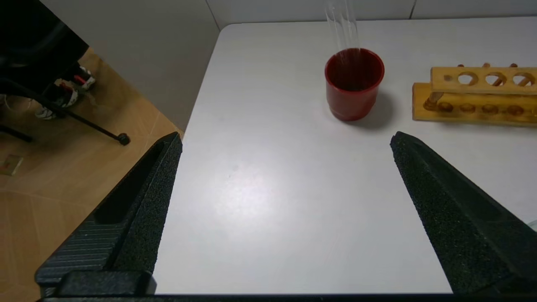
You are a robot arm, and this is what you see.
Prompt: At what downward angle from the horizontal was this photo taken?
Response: ~64 degrees.

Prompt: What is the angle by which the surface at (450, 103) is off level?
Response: ~9 degrees.

